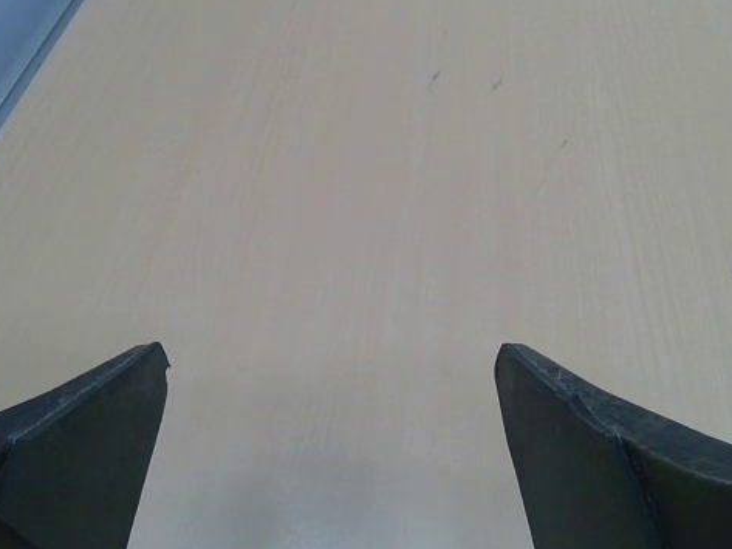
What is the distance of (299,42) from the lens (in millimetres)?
342

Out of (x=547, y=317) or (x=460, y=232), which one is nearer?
(x=547, y=317)

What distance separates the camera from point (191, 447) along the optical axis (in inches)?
8.45

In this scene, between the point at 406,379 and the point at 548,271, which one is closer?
the point at 406,379

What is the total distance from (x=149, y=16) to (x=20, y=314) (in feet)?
0.659

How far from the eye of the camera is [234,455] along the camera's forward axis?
21.3 centimetres

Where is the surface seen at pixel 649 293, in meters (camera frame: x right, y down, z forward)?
(0.118, 0.008, 0.254)

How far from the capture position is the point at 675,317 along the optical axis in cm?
24.7

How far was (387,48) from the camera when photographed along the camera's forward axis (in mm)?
339

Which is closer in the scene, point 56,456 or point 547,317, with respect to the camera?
point 56,456

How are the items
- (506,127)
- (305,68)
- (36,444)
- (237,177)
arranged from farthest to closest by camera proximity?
(305,68)
(506,127)
(237,177)
(36,444)

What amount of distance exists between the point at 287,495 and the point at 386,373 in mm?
58

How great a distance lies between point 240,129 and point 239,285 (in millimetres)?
93

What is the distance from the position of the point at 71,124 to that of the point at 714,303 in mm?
310

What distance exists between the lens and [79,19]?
35.0 centimetres

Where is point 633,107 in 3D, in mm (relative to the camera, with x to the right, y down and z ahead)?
(138, -86, 316)

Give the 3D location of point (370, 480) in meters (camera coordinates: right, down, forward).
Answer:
(0.002, 0.072, 0.209)

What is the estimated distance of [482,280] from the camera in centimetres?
25.6

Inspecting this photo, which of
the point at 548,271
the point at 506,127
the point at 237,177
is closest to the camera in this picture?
the point at 548,271

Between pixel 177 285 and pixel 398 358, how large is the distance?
9.7cm

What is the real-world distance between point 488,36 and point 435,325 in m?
0.191

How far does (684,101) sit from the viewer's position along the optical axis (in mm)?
319

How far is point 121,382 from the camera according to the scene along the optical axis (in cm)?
12.2
